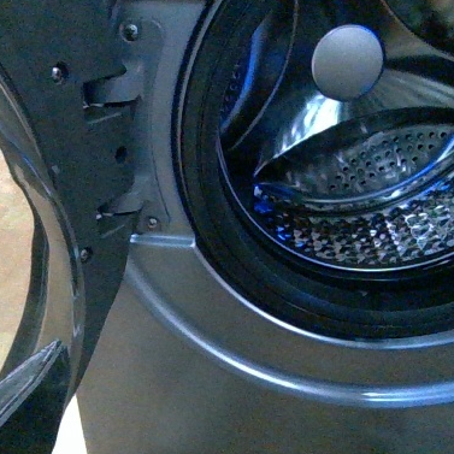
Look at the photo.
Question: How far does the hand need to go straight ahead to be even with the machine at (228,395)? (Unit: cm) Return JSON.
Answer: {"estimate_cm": 29.3}

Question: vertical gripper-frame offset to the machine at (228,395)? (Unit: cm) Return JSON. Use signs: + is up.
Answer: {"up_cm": -29.9}

